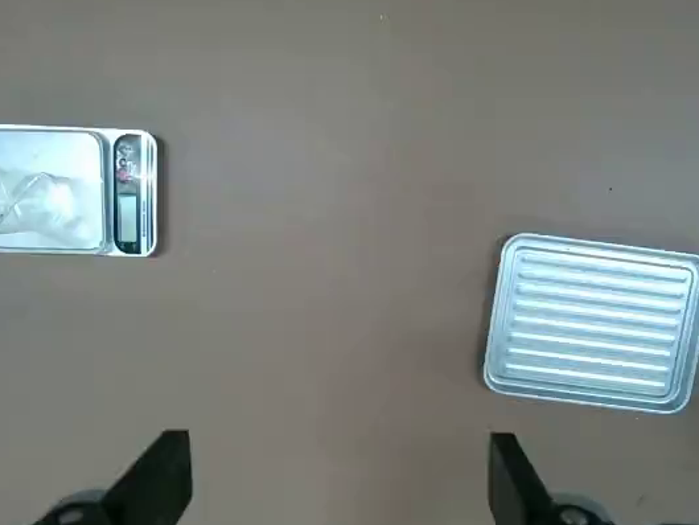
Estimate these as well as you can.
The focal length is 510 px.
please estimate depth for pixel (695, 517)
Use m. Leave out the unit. 0.630
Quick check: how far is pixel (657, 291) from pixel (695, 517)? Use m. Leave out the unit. 0.304
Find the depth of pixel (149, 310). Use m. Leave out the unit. 0.649
